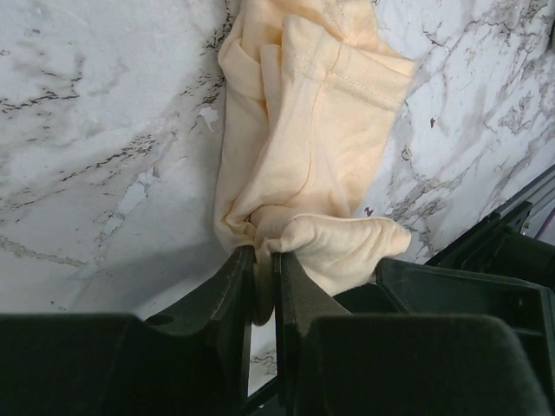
Q: Which would the camera see as farther away: point (189, 138) or point (466, 83)?
A) point (189, 138)
B) point (466, 83)
A: B) point (466, 83)
Q: Depth of point (236, 51) from the viewer?
A) 12.0 cm
B) 23.0 cm
A: A) 12.0 cm
Q: Which one is more distant from the lens: point (244, 339) or point (248, 164)?
A) point (248, 164)
B) point (244, 339)
A: A) point (248, 164)
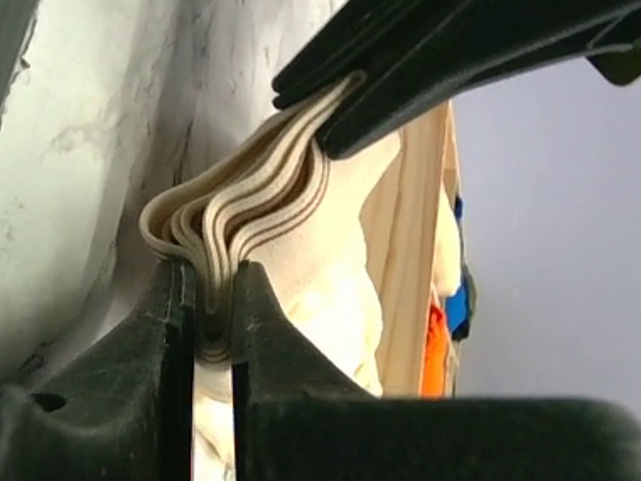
Q: Which would the camera see as farther away: point (544, 0) or point (263, 63)?
A) point (263, 63)
B) point (544, 0)
A: A) point (263, 63)
Q: Depth of point (383, 97) from the viewer?
A) 28.9 cm
B) 13.9 cm
A: B) 13.9 cm
Q: Which one is more distant from the lens: point (537, 113) or point (306, 31)?
A) point (306, 31)
B) point (537, 113)
A: B) point (537, 113)
